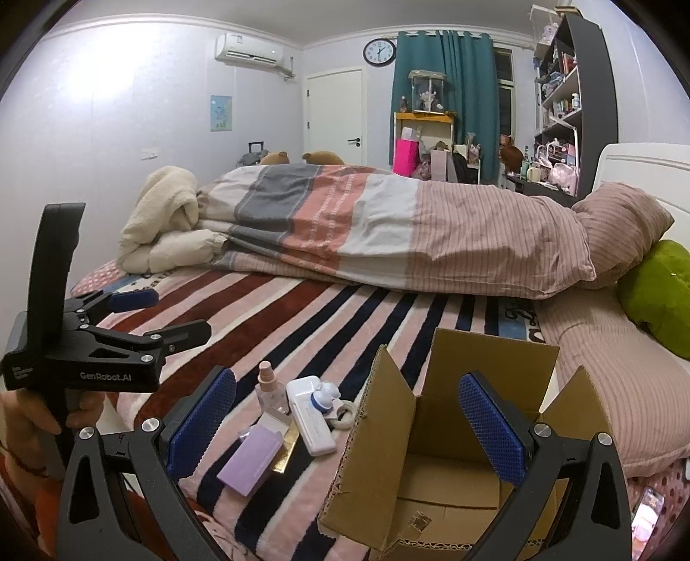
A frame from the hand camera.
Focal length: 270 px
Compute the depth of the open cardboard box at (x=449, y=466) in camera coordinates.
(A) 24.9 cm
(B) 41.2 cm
(A) 24.9 cm

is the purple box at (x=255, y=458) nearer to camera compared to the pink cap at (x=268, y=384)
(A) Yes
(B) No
(A) Yes

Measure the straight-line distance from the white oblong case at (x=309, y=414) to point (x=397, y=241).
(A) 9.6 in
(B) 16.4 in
(B) 16.4 in

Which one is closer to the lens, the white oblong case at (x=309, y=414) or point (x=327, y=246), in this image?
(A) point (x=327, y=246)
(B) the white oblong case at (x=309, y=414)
(B) the white oblong case at (x=309, y=414)

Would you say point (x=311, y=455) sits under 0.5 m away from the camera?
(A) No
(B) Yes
(B) Yes

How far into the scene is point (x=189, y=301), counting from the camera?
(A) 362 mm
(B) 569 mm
(B) 569 mm

